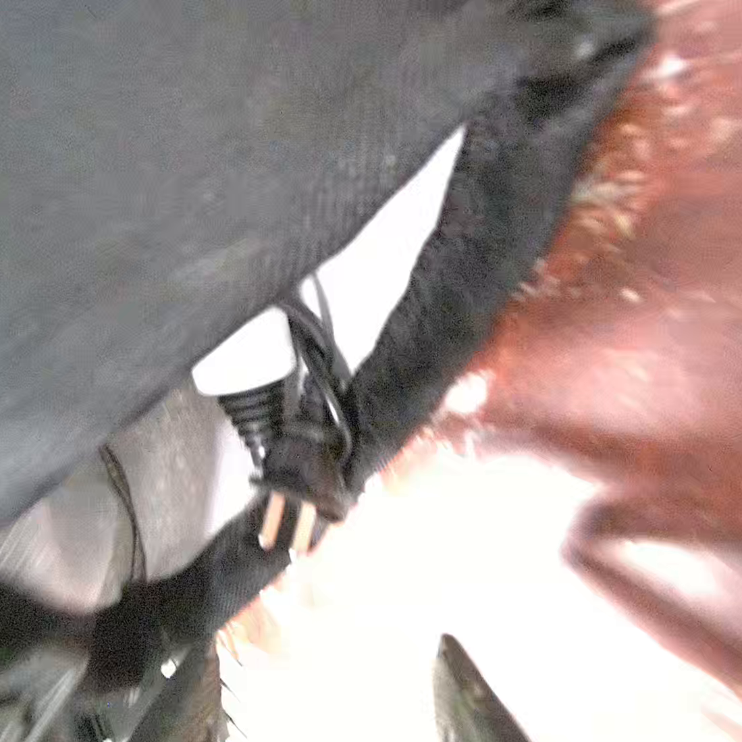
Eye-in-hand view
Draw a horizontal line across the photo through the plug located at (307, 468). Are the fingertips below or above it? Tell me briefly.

The fingertips appear below the plug located at (307, 468) in the photo.

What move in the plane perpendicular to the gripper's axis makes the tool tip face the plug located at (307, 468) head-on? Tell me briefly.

Slide 5 millimeters left and 7 millimeters up.

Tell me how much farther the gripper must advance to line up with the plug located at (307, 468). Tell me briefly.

Roughly 54 millimeters ahead of the tips.

